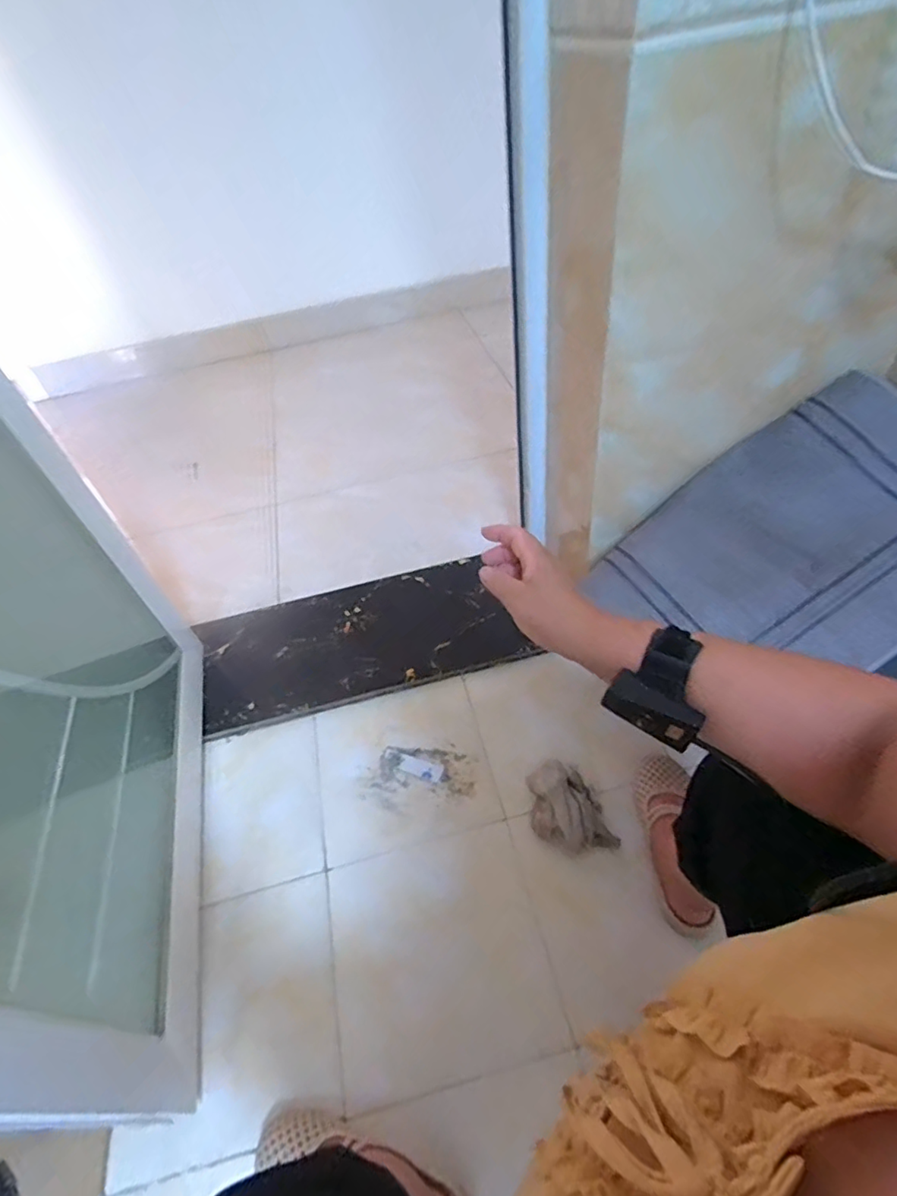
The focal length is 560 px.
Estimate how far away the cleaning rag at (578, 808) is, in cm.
87.3
